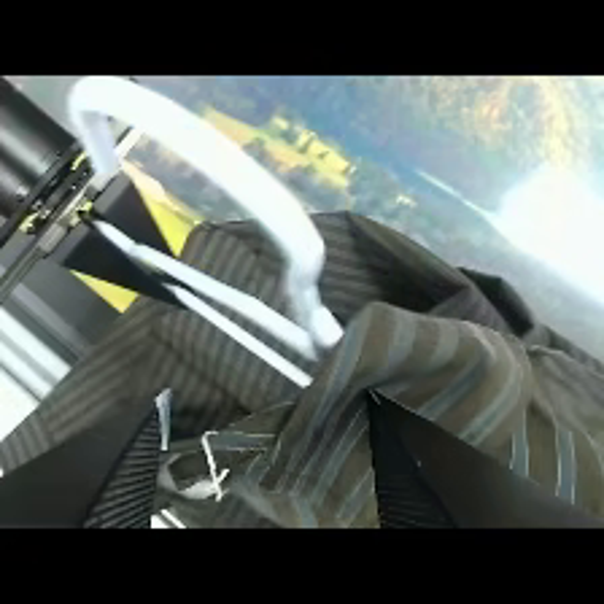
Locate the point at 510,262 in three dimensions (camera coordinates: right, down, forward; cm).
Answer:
(19.2, -5.5, 47.8)

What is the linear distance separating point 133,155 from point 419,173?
0.248 meters

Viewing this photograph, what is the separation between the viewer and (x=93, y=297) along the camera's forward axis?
1.780 feet

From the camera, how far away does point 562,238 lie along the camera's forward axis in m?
0.471

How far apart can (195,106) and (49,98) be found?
0.139 metres

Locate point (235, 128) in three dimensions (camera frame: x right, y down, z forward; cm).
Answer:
(-2.2, -17.6, 53.0)

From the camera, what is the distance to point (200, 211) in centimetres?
53.1

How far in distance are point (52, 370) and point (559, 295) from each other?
1.378 feet

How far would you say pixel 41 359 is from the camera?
546mm

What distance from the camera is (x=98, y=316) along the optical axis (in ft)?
1.767

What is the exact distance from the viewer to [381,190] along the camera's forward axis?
0.502m

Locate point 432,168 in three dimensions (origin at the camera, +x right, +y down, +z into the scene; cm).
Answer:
(13.7, -13.2, 49.5)

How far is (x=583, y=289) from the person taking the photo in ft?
1.532

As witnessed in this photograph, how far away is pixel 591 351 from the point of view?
1.522ft

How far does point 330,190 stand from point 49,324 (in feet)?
0.888

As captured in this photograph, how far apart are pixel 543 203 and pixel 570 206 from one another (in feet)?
0.063

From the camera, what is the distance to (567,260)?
1.542 ft

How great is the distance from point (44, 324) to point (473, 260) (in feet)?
1.204
